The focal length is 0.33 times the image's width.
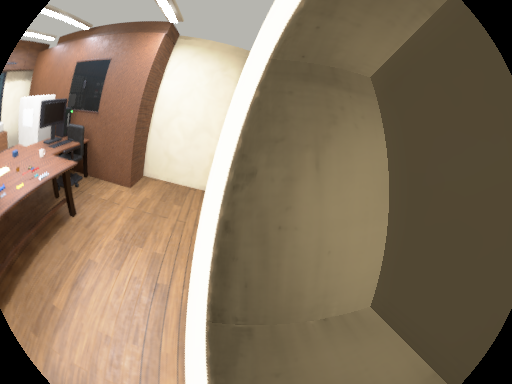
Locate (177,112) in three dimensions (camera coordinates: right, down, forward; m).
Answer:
(-1.451, -1.470, 2.666)

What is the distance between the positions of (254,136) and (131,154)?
9.158 feet

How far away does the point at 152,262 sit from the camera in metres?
1.492

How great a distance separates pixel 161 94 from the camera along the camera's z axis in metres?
2.442

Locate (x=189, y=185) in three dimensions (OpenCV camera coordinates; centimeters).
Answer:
(-137.9, -13.5, 333.2)

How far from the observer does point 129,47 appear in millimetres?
1425

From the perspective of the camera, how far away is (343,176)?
0.103m

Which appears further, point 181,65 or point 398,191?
point 181,65

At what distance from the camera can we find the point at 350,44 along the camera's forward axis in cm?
10.1

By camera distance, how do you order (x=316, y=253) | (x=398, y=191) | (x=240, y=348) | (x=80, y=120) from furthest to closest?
(x=80, y=120) > (x=240, y=348) > (x=316, y=253) > (x=398, y=191)

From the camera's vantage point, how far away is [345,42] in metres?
0.108

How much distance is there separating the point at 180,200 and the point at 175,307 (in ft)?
6.378

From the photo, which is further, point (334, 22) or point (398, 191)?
point (334, 22)

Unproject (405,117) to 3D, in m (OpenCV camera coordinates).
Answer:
(0.080, -0.040, 0.059)

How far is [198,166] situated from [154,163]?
95.0cm

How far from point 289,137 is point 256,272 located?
0.177 meters

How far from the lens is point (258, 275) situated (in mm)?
193

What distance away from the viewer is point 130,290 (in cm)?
108.3

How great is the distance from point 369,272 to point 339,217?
41mm

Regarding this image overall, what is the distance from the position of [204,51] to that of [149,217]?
117.45 inches

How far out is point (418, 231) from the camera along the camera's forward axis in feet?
0.155

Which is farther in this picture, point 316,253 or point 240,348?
point 240,348

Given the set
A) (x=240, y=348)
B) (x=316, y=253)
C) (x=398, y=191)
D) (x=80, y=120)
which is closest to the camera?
(x=398, y=191)
